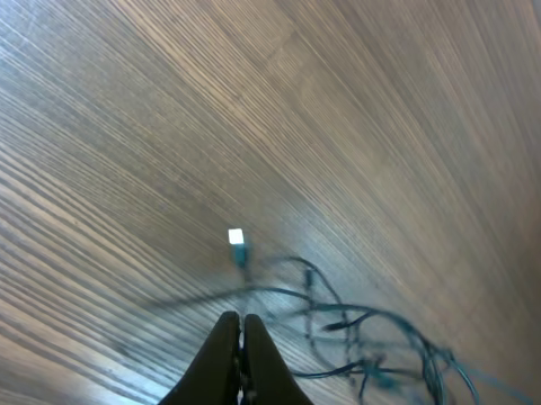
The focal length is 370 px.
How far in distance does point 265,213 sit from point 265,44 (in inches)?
5.81

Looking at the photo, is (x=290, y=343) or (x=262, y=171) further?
(x=290, y=343)

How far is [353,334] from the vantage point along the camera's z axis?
43.8 centimetres

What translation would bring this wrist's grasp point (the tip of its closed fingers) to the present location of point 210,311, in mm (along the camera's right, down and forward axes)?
(-48, 67, 239)

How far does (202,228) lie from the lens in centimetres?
31.4

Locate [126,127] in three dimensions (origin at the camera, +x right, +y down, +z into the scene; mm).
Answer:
(-108, -56, 266)

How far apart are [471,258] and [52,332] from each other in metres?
0.52

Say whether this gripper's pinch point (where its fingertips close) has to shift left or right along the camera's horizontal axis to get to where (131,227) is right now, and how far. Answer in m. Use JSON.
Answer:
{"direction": "left", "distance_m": 0.103}

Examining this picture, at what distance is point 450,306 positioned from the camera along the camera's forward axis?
525 millimetres

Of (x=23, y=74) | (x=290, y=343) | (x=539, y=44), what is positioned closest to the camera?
(x=23, y=74)

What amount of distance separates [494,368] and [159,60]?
2.276 feet

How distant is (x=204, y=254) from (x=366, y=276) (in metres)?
0.20

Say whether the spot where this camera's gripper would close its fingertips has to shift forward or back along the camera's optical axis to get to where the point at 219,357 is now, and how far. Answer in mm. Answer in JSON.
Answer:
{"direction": "back", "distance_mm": 27}

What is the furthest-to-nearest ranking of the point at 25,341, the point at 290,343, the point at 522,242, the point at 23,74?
1. the point at 522,242
2. the point at 290,343
3. the point at 25,341
4. the point at 23,74

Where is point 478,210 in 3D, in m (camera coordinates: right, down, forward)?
(0.280, 0.012, 0.512)

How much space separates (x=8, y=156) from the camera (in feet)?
0.76

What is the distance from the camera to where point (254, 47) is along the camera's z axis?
304mm

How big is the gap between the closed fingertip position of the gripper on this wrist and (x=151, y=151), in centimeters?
21.6

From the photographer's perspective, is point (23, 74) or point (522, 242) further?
point (522, 242)

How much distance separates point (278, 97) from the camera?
0.33 meters

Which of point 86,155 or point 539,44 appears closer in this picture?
point 86,155

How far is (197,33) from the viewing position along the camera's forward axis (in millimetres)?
279

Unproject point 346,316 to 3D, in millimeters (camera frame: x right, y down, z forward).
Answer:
(87, 131, 426)

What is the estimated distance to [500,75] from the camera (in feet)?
1.56

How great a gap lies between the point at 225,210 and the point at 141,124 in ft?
0.34

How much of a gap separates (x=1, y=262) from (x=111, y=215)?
0.08 m

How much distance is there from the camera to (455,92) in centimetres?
44.0
